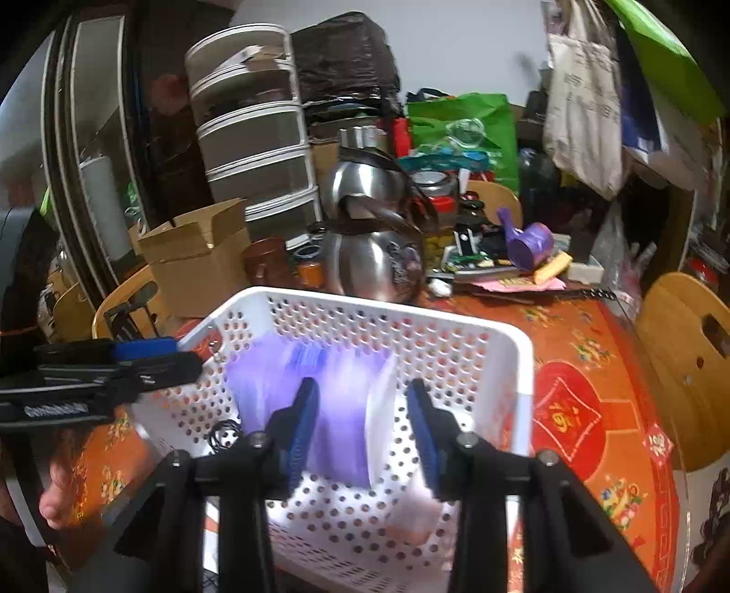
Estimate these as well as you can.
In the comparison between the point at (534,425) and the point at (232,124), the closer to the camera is the point at (534,425).
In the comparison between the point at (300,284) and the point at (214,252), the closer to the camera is the point at (214,252).
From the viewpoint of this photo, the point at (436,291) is 45.7 cm away.
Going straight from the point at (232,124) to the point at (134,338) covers 43.1 cm.
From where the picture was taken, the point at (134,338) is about 37.3 cm away.
